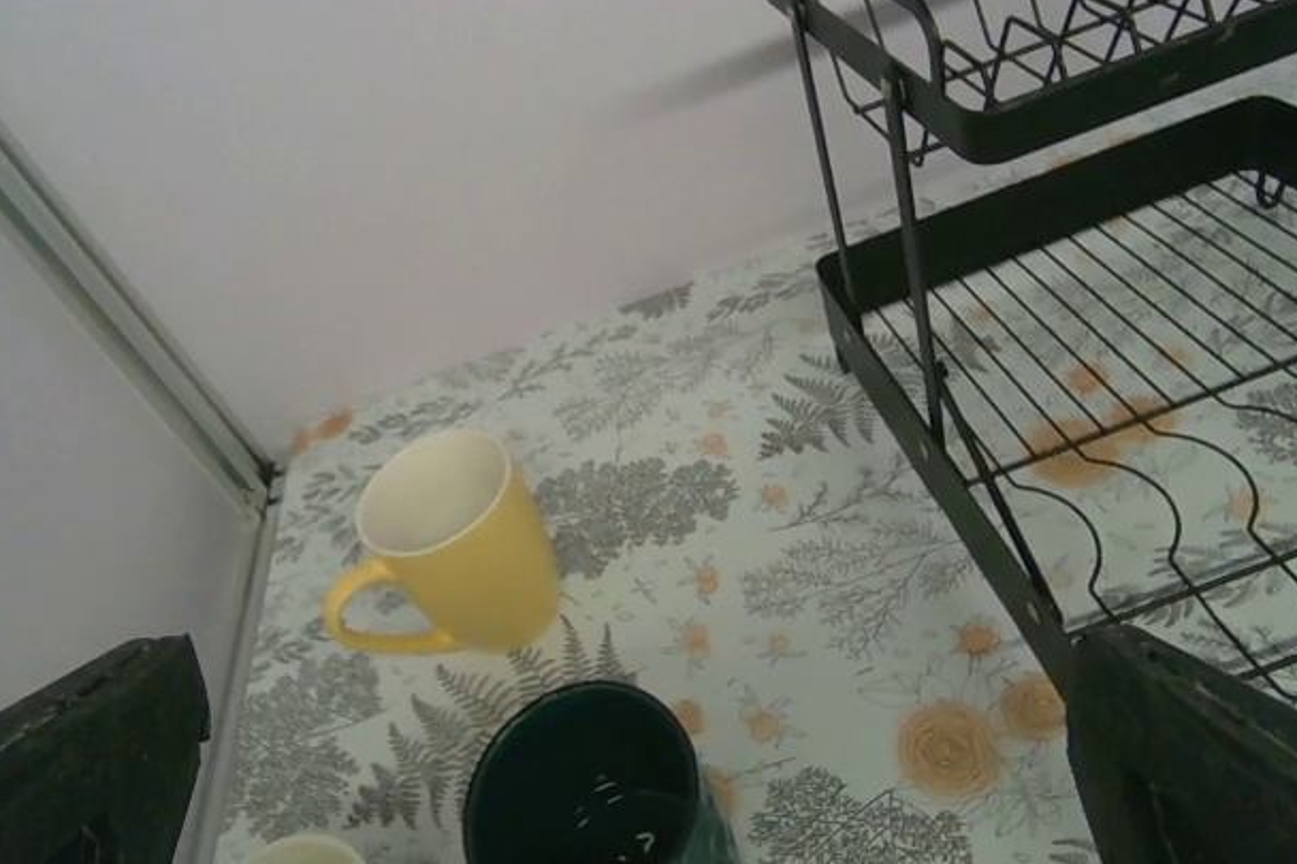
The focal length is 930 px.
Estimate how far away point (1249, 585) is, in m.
0.390
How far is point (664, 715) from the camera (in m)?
0.334
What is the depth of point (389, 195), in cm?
61.5
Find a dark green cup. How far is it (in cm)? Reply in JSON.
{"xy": [585, 794], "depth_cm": 37.2}
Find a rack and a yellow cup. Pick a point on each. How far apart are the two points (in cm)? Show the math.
Rack: at (1176, 346), depth ≈ 49.6 cm
Yellow cup: at (459, 549), depth ≈ 42.0 cm
Difference in the image plane ≈ 38.6 cm
Depth difference = 49.6 − 42.0 = 7.6 cm
Total distance = √(difference in the image plane² + depth difference²) = √(38.6² + 7.6²) = 39.3 cm
